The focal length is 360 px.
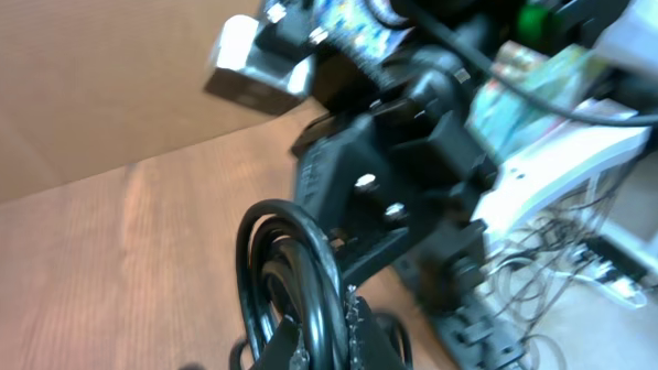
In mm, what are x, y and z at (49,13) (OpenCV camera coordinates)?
(-445, -273, 576)

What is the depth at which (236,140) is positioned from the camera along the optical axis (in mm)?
795

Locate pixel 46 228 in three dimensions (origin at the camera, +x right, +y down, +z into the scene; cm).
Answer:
(-50.8, 7.8, 65.2)

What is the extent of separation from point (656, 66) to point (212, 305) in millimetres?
554

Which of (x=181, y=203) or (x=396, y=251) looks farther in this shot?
(x=181, y=203)

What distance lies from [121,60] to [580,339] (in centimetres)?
153.0

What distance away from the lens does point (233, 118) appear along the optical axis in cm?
80.1

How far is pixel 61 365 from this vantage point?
1.499ft

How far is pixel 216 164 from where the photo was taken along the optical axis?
73.6cm

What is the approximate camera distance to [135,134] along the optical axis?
0.738m

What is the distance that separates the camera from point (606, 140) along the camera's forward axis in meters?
0.338

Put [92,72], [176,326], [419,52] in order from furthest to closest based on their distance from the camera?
1. [92,72]
2. [176,326]
3. [419,52]

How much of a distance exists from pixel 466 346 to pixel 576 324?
1.136 m

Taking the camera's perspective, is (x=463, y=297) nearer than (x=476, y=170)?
No

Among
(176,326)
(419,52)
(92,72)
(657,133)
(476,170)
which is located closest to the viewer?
(476,170)

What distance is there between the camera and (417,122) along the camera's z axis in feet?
0.483

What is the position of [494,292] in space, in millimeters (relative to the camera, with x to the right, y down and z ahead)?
(627, 407, 1335)

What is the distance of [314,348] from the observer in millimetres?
70

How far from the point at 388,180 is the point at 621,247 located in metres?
1.682

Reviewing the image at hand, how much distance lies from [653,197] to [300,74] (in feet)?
6.727

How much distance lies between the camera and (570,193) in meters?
0.350

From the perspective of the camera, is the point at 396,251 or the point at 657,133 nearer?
the point at 396,251

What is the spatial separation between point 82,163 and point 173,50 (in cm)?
30.1
